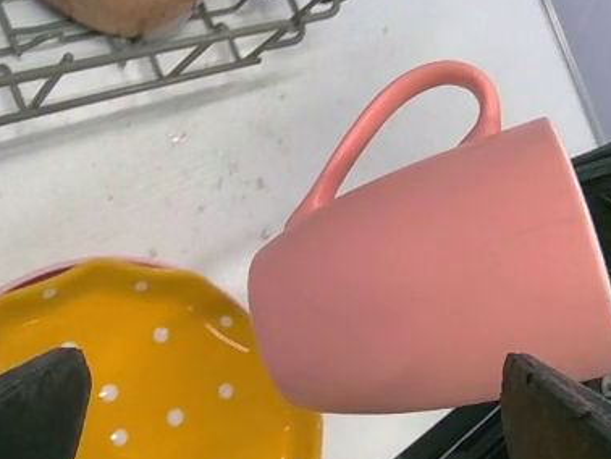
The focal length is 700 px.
From where this photo was taken, how far away is the pink ceramic handled cup at (432,272)?
192mm
To pick up the pink ceramic handled cup at (432,272), how wide is it across?
101mm
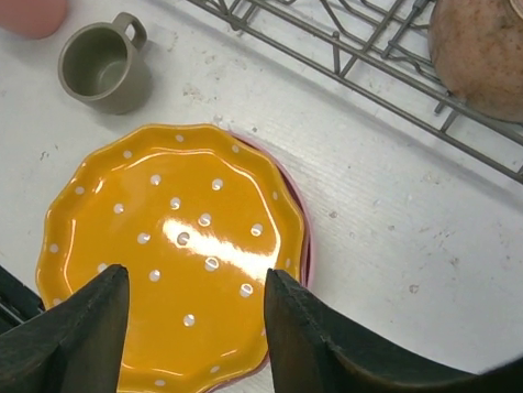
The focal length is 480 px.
From where this photo was taken, how far away is the dish rack?
386mm
To pick up the grey-green cup, how wide is it across?
71mm
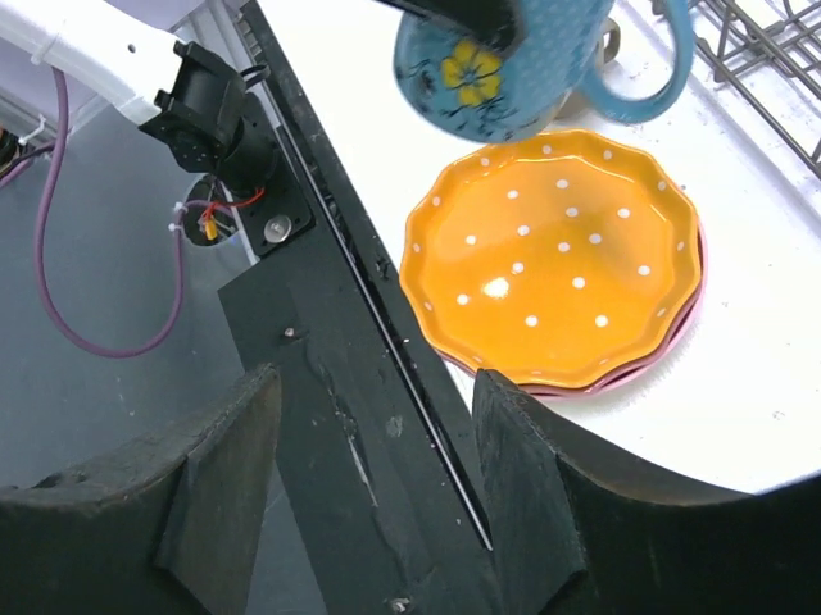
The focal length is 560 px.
From where this photo was taken, how far away is the scalloped orange-yellow plate?
384mm
To pick up the scalloped orange-yellow plate, how wide is it across?
191mm
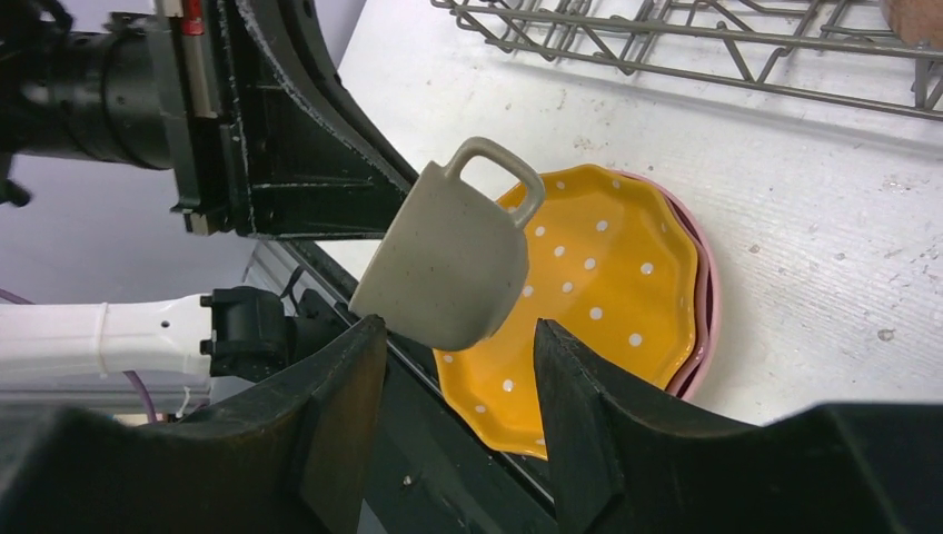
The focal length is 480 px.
From where this photo was taken, how far away is the cup?
172mm
To pick up the cup, how wide is it across?
54mm
